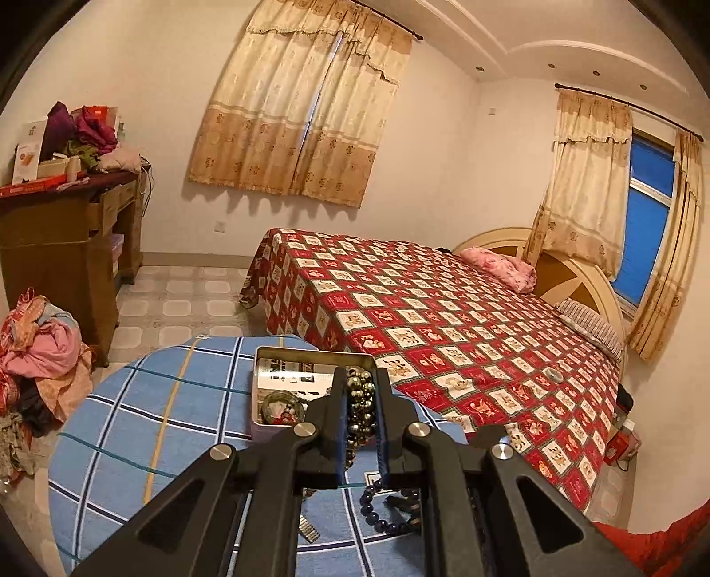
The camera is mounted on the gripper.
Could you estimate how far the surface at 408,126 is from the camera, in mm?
2172
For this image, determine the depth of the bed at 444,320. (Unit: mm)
854
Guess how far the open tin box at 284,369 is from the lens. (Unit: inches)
17.0
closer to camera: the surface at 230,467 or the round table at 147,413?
surface at 230,467
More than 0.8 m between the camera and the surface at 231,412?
No.
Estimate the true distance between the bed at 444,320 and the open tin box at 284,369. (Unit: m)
0.585
